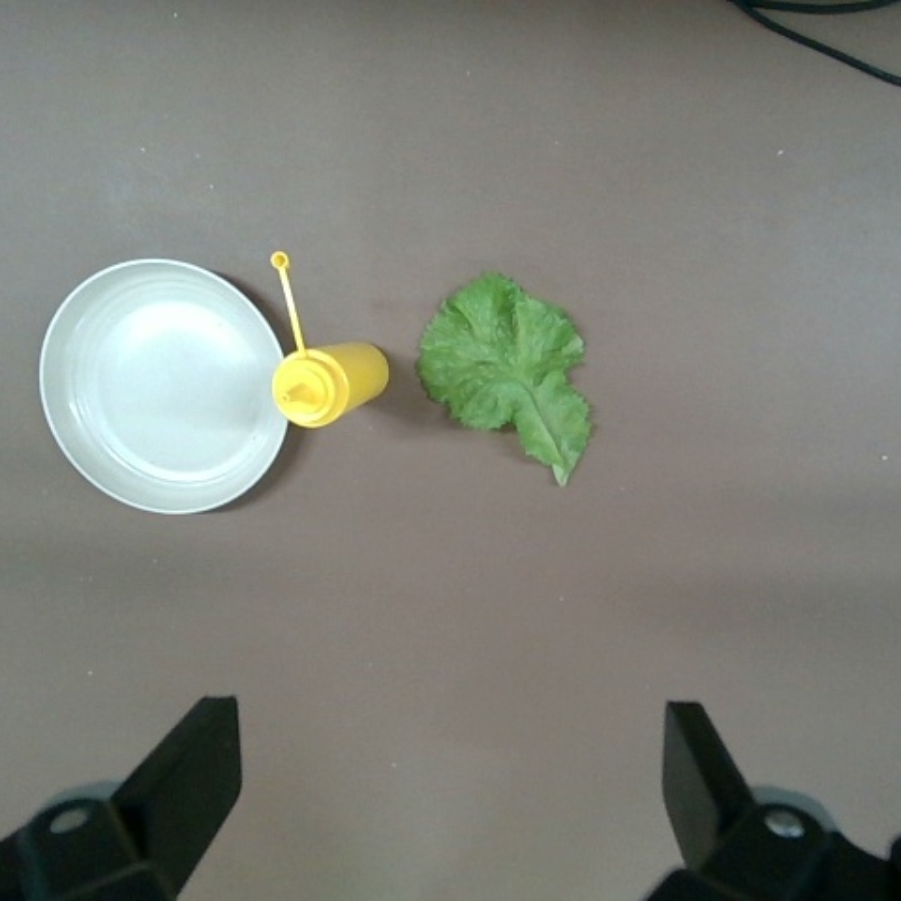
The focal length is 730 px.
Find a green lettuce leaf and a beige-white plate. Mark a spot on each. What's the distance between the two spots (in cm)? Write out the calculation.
Green lettuce leaf: at (507, 366), depth ≈ 56.1 cm
Beige-white plate: at (164, 387), depth ≈ 58.1 cm
Difference in the image plane ≈ 27.6 cm
Depth difference = 58.1 - 56.1 = 2.0 cm
Total distance = sqrt(difference in the image plane^2 + depth difference^2) = sqrt(27.6^2 + 2.0^2) = 27.7 cm
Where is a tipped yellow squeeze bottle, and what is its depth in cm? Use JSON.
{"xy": [333, 383], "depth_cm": 42.9}
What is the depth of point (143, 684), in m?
0.634
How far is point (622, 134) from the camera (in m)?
0.541
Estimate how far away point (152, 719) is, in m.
0.640
